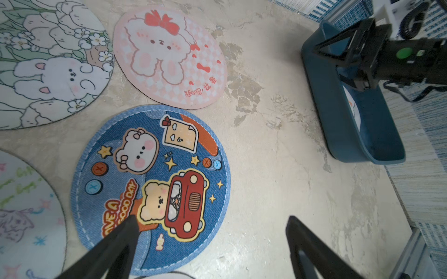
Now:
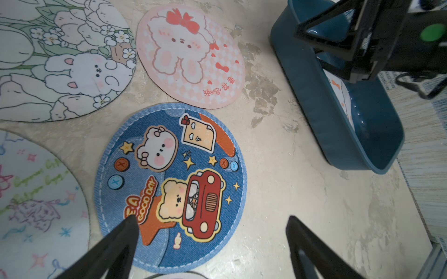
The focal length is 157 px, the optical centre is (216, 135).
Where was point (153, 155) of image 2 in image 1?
[133, 157]
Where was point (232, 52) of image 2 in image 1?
[214, 53]
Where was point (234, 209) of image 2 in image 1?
[218, 207]
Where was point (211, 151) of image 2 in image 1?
[193, 151]
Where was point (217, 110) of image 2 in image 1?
[199, 110]
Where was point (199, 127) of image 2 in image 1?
[181, 128]
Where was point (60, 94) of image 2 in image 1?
[31, 100]
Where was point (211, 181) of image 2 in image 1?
[194, 180]
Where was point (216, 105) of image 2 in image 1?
[198, 105]
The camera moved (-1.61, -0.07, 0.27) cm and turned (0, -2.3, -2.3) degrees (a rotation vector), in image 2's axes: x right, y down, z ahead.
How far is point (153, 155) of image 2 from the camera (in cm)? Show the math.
In image 1: (133, 157)
Lens distortion: small
With the camera's turn undone = (133, 157) rotated by (0, 2.3, 2.3) degrees = (140, 153)
Parallax in x = 140 - 153 = -13 px
Pixels from centre = 140 - 216 = -76 px
Depth = (focal length × move right - pixels from centre × move ahead) / parallax = (157 × (-1.61) - (-76) × 0.27) / (-13) = (-252.77 - (-20.52)) / (-13) = -232.25 / (-13) = 17.9 cm
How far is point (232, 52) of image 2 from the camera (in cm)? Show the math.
In image 1: (214, 53)
Lens distortion: small, but non-square pixels can throw off triangulation
Estimated depth ≈ 27.7 cm
